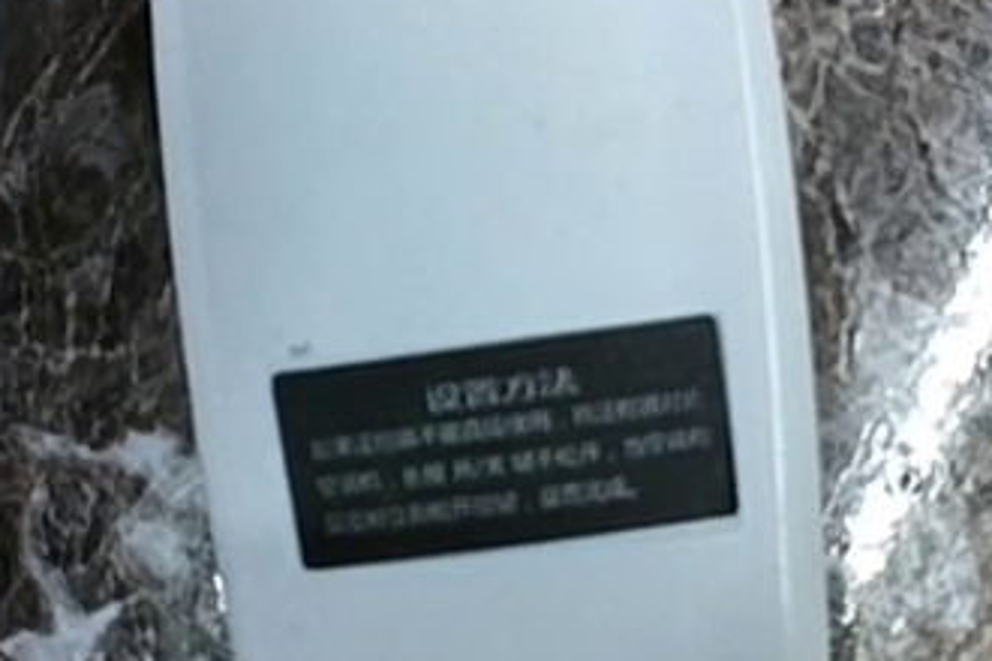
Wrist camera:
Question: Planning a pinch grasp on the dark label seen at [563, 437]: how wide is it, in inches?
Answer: 0.6 inches.

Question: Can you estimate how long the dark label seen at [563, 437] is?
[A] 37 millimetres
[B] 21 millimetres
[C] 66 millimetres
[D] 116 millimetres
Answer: [A]

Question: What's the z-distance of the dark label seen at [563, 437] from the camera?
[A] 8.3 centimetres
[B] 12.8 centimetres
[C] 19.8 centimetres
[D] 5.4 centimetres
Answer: [A]

